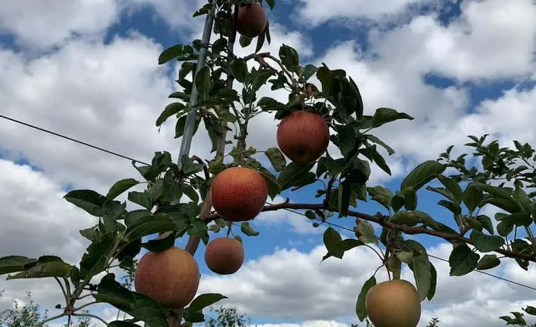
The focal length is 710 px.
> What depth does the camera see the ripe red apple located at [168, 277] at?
I'd say 0.903 metres.
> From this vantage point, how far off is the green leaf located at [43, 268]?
Approximately 0.793 metres.
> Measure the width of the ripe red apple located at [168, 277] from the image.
Around 0.077 metres across.
